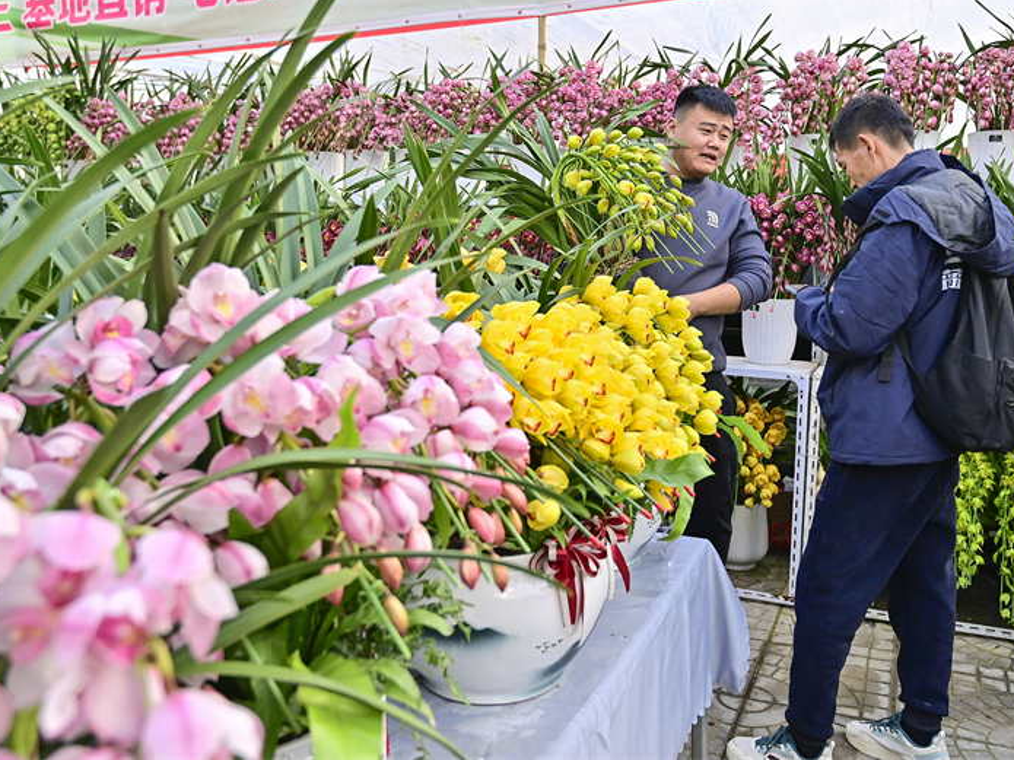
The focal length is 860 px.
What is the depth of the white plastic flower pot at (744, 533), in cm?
289.1
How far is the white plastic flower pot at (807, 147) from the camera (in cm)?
257.4
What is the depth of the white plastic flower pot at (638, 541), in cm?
99.7
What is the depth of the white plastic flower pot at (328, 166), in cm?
264.8
